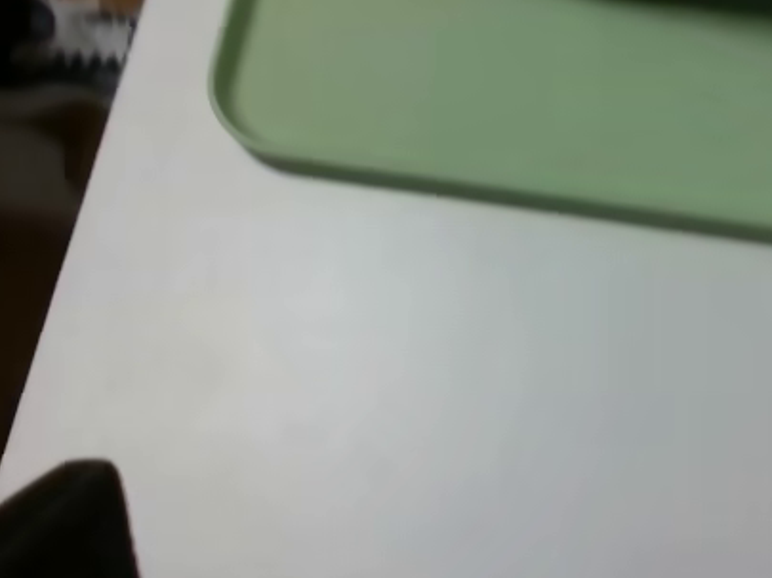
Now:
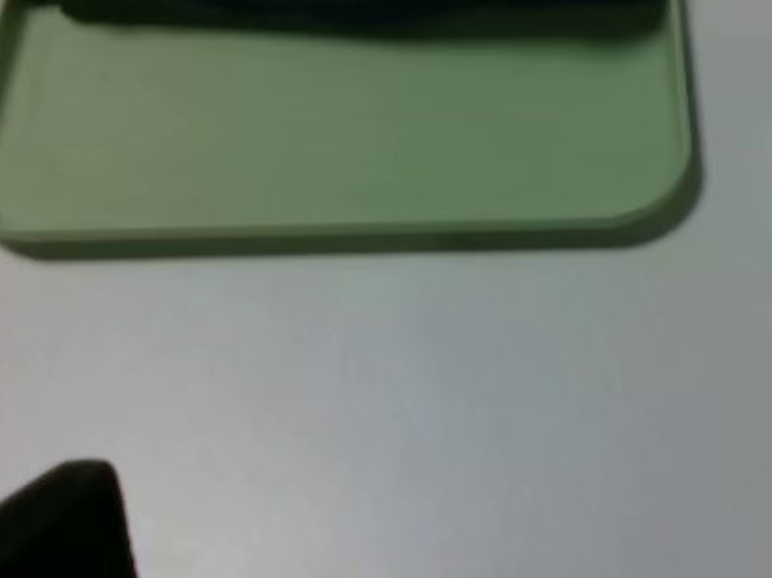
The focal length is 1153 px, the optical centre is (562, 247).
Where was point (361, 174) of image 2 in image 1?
[565, 140]
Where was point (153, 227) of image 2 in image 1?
[381, 166]
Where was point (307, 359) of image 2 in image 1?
[502, 310]
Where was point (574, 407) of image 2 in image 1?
[726, 399]
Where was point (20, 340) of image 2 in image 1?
[263, 248]
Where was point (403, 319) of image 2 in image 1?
[587, 287]
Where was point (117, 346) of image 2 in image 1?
[344, 268]
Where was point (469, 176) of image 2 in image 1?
[663, 159]
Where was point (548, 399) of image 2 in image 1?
[704, 387]
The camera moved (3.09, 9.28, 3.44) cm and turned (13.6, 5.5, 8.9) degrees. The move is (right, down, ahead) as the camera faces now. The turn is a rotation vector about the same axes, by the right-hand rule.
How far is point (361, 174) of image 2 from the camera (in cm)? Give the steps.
Match in image 1: (565, 140)
Lens distortion: small
Corrected for the turn = (565, 140) rotated by (-13.6, -5.5, -8.9) degrees = (458, 424)
Disparity in y = 424 - 174 = 250 px
Pixels from centre = 424 - 247 = 177 px
Depth = (focal length * move down - pixels from centre * move ahead) / disparity = (1153 * 9.28 - 177 * 3.44) / 250 = (10699.84 - 608.88) / 250 = 10090.96 / 250 = 40.4 cm
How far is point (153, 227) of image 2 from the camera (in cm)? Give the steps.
Match in image 1: (381, 166)
Lens distortion: small
Corrected for the turn = (381, 166) rotated by (-13.6, -5.5, -8.9) degrees = (273, 481)
Disparity in y = 481 - 227 = 254 px
Pixels from centre = 481 - 247 = 234 px
Depth = (focal length * move down - pixels from centre * move ahead) / disparity = (1153 * 9.28 - 234 * 3.44) / 254 = (10699.84 - 804.96) / 254 = 9894.88 / 254 = 39.0 cm
